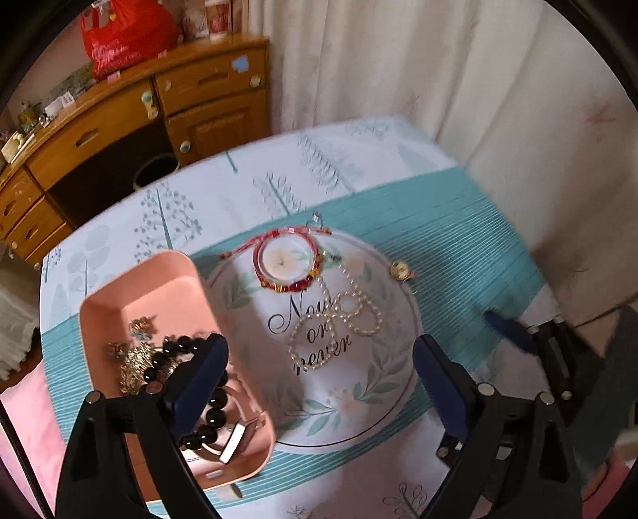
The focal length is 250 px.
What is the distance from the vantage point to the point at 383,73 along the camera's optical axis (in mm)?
364

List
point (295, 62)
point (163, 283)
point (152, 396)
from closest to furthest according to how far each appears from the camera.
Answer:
1. point (152, 396)
2. point (163, 283)
3. point (295, 62)

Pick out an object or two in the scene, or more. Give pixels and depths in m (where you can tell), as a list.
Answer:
- red cord bracelet [285, 260]
- red bag [123, 36]
- small gold pendant [400, 270]: 0.230 m
- wooden desk [119, 116]
- table [458, 248]: 0.255 m
- pearl necklace [330, 317]

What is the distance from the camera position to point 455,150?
0.340 metres

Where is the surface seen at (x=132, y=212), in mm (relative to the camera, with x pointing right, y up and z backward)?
(-232, 73, -236)

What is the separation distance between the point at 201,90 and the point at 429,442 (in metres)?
0.879

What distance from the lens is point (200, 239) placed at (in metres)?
0.228

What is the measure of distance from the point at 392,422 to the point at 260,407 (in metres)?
0.115

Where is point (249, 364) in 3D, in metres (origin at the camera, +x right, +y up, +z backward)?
(-0.055, -0.076, -0.183)

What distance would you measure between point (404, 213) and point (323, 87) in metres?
0.378

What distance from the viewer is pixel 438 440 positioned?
0.163m

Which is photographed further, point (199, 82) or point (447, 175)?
point (199, 82)

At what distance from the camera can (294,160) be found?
28.9 centimetres

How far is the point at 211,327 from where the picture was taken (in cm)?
19.0

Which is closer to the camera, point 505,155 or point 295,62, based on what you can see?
point 505,155

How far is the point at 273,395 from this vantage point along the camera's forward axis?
6.88 inches

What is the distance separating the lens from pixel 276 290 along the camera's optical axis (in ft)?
0.698

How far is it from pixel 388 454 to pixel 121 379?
24.1cm
